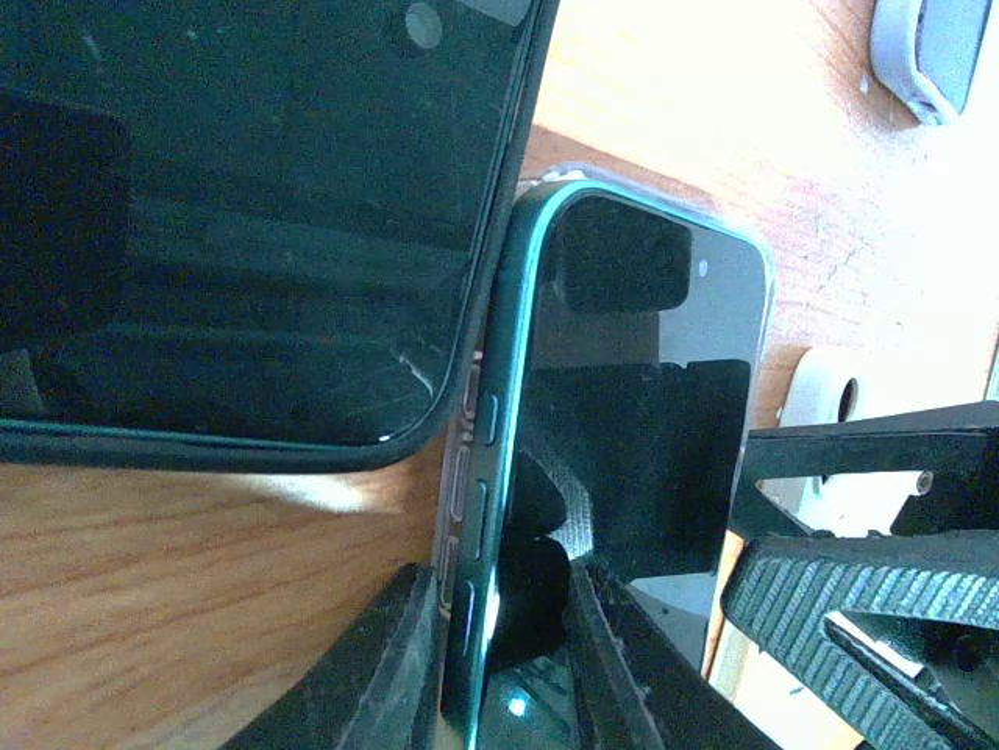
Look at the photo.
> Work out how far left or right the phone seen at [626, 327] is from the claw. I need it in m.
right 0.018 m
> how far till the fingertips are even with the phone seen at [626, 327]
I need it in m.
0.016 m
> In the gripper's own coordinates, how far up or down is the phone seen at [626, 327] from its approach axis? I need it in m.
up 0.039 m
